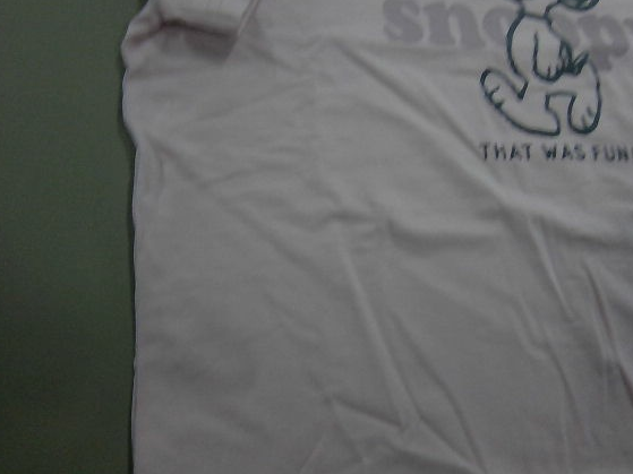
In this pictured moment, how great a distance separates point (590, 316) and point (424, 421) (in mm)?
123

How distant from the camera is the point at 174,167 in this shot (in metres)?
0.280

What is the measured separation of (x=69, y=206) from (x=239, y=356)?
114 mm

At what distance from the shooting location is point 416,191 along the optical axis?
305 millimetres

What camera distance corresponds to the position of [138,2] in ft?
0.976

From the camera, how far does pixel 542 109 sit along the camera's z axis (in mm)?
337

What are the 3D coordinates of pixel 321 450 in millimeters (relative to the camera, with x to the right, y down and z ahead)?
(2, 107, 263)

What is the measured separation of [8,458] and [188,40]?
22.8 cm

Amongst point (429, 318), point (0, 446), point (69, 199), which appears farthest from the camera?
point (429, 318)

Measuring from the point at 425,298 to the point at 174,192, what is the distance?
0.482 ft

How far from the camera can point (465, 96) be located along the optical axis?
32.7cm

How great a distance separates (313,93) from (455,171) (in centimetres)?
9.6

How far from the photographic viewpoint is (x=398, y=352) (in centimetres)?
28.2

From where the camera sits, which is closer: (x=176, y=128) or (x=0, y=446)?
(x=0, y=446)

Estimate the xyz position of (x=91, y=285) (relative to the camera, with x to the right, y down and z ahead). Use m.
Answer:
(-0.110, 0.024, 0.260)

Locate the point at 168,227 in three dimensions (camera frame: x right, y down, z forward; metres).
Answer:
(-0.076, -0.005, 0.273)

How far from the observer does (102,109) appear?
28.1cm

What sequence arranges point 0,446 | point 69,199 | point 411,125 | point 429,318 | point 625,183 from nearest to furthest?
point 0,446
point 69,199
point 429,318
point 411,125
point 625,183

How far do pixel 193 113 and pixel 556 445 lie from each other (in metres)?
0.272

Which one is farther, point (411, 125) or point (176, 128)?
point (411, 125)

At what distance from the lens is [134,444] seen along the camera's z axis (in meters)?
0.249

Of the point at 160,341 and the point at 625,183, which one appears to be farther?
the point at 625,183

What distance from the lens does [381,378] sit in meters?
0.277
